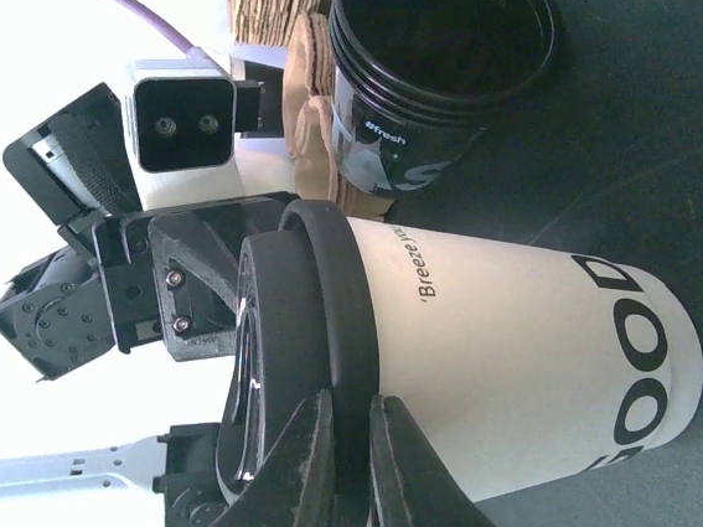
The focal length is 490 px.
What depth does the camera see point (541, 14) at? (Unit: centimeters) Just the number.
19.7
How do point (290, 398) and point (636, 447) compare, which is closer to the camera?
point (290, 398)
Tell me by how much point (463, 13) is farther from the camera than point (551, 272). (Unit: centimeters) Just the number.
9.8
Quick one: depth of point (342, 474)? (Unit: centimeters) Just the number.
9.1
